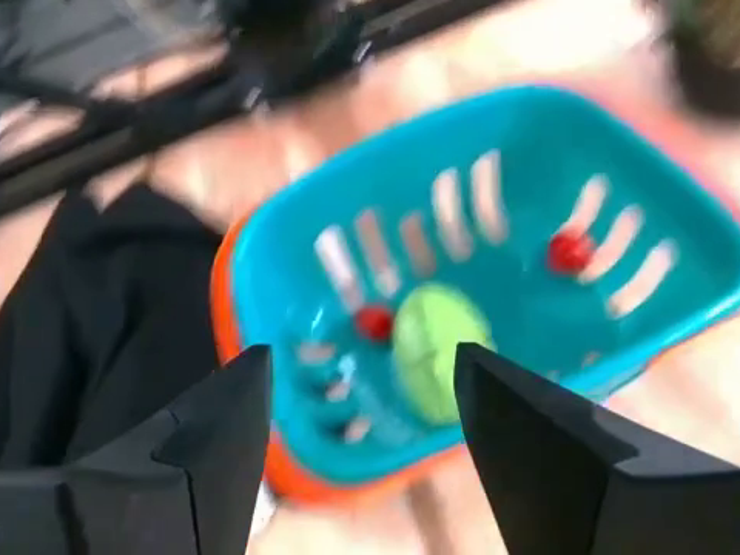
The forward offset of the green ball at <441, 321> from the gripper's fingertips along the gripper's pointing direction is 151 millimetres.
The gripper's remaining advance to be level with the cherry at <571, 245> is 191 millimetres.
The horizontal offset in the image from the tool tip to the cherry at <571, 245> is 137 millimetres to the right.
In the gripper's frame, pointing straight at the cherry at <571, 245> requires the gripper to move down.
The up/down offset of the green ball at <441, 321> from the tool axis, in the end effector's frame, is 62 millimetres down.
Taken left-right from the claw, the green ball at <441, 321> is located 53 millimetres to the right.
